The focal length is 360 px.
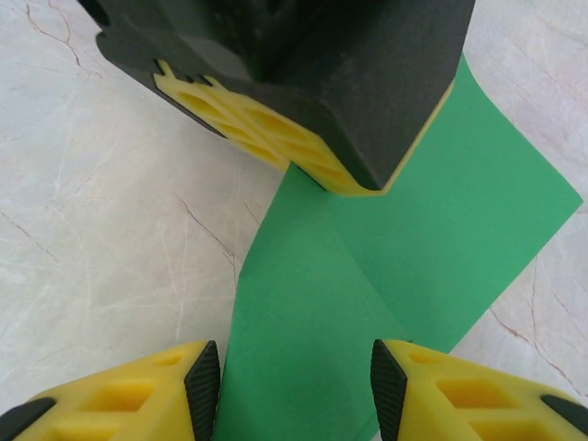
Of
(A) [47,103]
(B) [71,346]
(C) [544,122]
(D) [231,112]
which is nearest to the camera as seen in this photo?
(D) [231,112]

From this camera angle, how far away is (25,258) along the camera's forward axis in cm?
10.6

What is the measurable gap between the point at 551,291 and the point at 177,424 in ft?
0.533

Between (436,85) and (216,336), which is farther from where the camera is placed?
(216,336)

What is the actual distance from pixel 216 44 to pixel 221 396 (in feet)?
0.307

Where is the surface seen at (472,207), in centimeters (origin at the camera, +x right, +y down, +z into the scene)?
(7.1, -0.5, 14.4)

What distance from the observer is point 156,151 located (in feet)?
0.429

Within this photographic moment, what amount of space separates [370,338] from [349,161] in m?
0.075

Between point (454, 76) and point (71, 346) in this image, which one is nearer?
point (454, 76)

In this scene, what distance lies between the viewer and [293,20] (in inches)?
1.57

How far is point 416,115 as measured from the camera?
68mm

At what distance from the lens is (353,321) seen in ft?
0.381

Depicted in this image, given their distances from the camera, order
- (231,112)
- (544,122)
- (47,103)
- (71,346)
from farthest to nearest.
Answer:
(544,122) → (47,103) → (71,346) → (231,112)

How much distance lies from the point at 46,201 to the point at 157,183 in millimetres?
34

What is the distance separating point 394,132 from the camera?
0.063 metres

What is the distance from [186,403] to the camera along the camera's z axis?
0.068 meters

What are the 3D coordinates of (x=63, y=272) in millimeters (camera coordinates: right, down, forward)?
(-69, 16, 107)

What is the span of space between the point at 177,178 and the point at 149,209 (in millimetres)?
15

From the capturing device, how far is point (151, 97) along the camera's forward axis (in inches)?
5.46

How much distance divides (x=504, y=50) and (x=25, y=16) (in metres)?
0.243

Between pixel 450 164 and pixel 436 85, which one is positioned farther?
pixel 450 164

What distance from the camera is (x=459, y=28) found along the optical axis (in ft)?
0.226

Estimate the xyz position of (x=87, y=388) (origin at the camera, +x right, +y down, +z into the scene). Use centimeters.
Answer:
(-3.8, 3.1, 6.6)
